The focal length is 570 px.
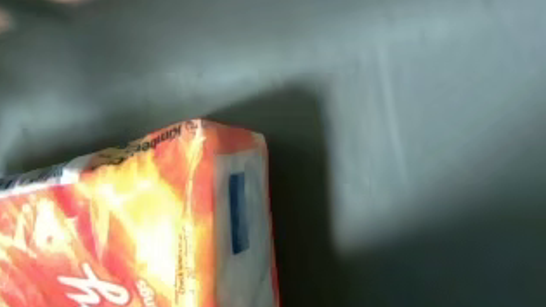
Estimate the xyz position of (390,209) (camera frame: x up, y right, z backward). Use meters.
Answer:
(-0.009, 0.019, -0.097)

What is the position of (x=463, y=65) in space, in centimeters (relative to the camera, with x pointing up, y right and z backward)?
(1.3, 2.9, -9.0)

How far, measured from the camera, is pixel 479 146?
92 millimetres

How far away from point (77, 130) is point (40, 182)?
1.36 inches

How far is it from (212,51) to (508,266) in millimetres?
61

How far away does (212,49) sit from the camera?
0.331 ft

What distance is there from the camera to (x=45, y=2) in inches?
4.09

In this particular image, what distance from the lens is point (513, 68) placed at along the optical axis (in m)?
0.089

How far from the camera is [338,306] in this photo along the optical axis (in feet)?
0.335

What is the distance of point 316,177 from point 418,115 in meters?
0.020

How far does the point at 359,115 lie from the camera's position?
96 millimetres

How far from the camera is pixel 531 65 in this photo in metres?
0.088

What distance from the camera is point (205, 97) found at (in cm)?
10.3

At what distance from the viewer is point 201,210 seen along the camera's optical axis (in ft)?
0.233

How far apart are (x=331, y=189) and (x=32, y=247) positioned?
50 millimetres

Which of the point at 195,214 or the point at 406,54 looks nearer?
the point at 195,214

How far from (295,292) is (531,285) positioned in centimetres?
3.8

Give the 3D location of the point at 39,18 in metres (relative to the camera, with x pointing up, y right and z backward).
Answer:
(0.027, -0.046, -0.107)

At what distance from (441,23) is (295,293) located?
5.2cm

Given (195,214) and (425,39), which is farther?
(425,39)
